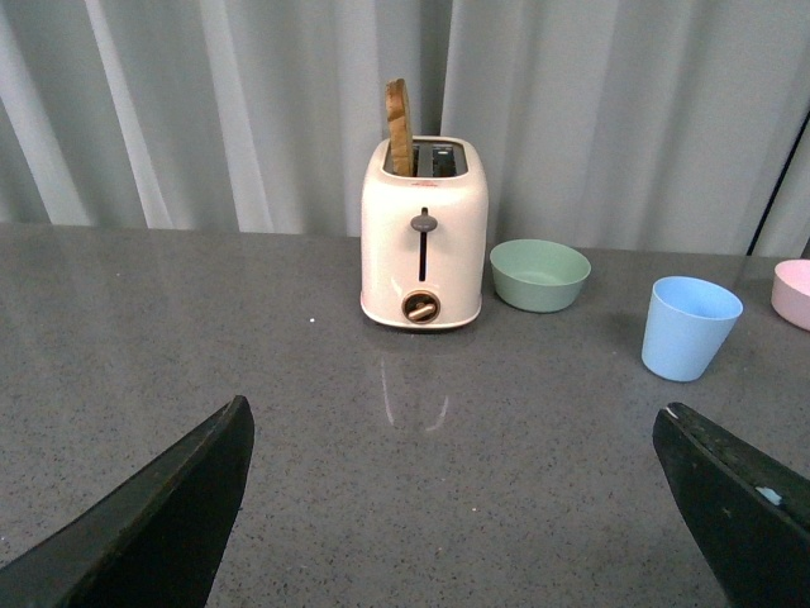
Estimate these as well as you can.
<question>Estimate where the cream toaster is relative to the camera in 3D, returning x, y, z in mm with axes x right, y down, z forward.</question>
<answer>(15, -73, 477)</answer>
